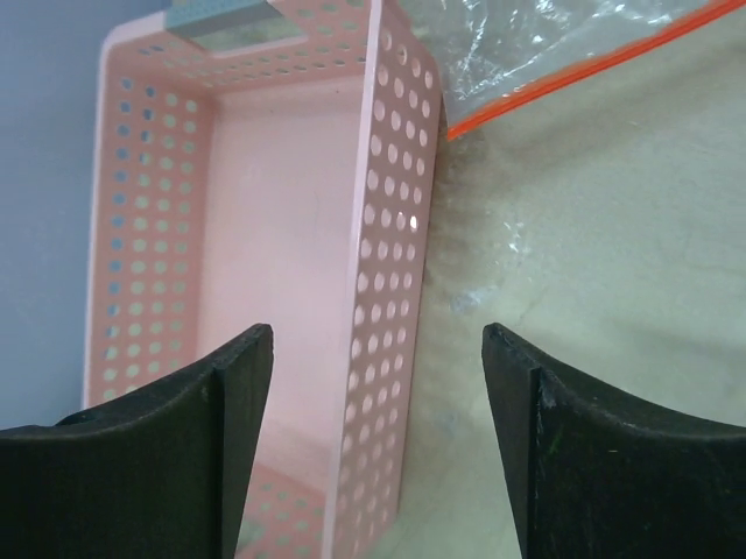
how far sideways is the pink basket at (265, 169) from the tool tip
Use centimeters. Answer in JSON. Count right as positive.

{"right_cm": -8.1}

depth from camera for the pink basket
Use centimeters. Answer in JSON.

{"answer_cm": 32.5}

